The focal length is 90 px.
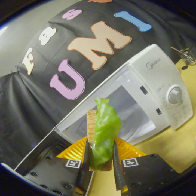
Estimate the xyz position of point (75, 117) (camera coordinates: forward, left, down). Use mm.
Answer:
(232, 64, 60)

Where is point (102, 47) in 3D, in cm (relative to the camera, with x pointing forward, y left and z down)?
(46.3, -2.7, -36.0)

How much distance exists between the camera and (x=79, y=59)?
52.8cm

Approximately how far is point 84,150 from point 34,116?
32.96 inches

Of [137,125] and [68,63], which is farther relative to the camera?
[68,63]

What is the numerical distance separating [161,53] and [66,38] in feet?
2.182

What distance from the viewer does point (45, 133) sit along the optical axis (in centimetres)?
64.1

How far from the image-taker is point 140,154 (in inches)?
2.71

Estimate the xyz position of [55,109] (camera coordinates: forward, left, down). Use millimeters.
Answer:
(759, 408, 120)

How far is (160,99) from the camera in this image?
5.75 inches

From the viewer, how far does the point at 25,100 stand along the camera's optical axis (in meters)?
0.682

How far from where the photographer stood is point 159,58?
0.115 meters

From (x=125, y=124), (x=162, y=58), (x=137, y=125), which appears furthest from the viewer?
(x=125, y=124)

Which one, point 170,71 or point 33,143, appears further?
point 33,143

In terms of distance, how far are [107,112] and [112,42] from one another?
53.2 cm

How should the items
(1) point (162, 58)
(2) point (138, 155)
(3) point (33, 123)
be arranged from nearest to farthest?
(2) point (138, 155) < (1) point (162, 58) < (3) point (33, 123)

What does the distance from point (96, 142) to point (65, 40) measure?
722 millimetres

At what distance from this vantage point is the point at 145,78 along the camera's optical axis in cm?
13.8

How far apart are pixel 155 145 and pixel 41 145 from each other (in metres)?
0.339

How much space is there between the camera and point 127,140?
0.245 meters

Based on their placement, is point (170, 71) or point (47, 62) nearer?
point (170, 71)

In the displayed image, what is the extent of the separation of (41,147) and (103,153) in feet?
0.706

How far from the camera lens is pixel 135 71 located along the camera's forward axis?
14.1 centimetres
